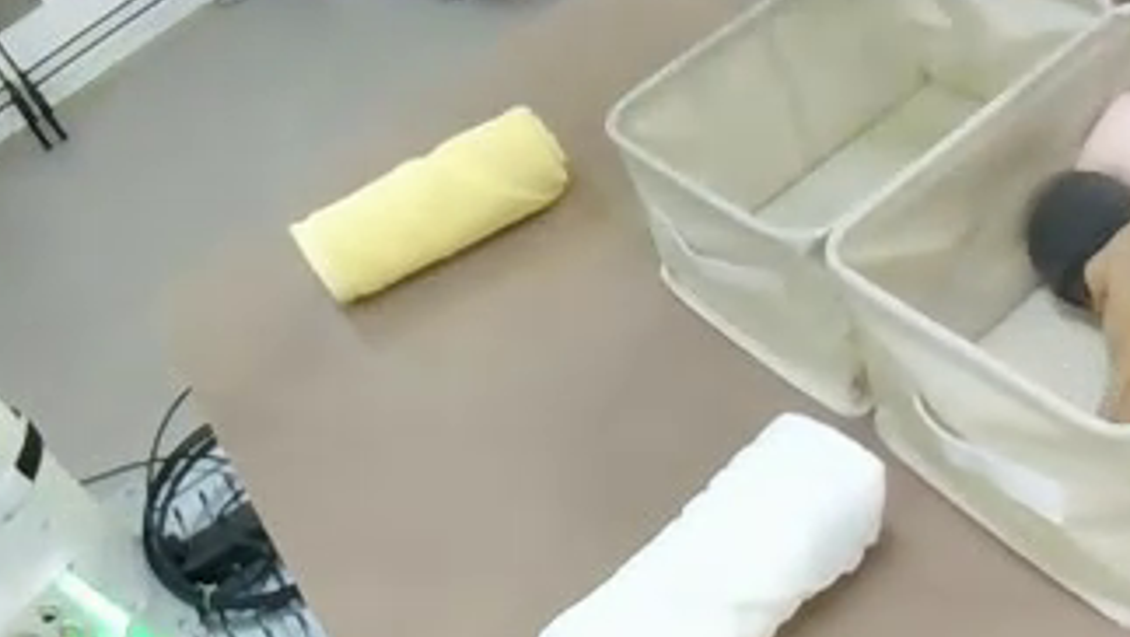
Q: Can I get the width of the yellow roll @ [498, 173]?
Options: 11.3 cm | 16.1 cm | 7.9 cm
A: 7.9 cm
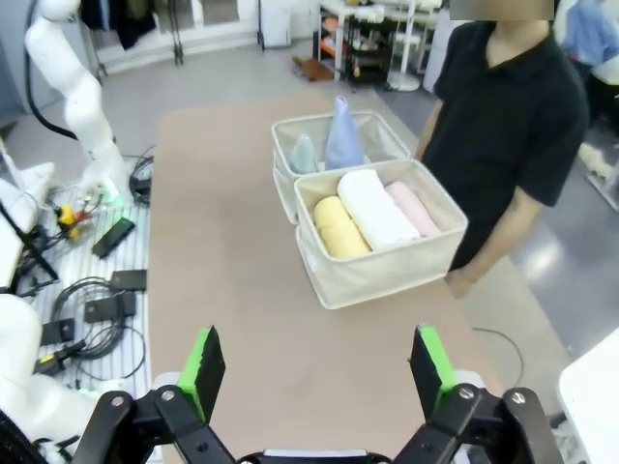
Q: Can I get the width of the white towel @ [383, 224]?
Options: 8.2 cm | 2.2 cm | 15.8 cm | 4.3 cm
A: 8.2 cm
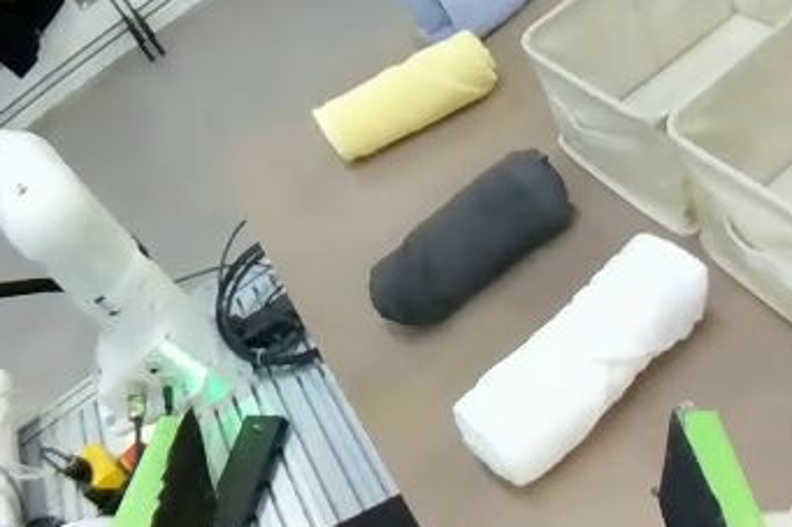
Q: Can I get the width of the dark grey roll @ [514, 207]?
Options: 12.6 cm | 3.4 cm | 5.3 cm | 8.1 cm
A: 8.1 cm
